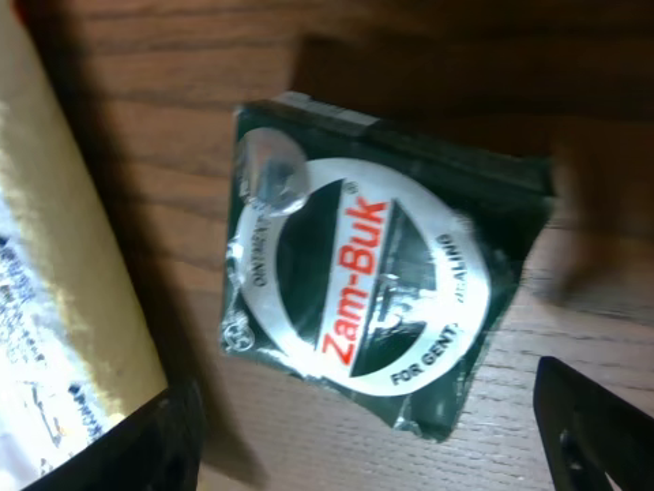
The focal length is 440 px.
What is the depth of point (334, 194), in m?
0.080
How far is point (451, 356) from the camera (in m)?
0.087
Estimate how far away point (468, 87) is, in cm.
9.3
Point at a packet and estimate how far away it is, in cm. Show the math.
Pixel: (387, 218)
Edges: (228, 229), (508, 304)
Size in pixels = √((508 - 228)² + (304 - 229)²) = 290 px
Real size ≈ 5.6 cm
Depth = focal length × real size / size in pixels = 440 × 5.6 / 290 = 8.5 cm
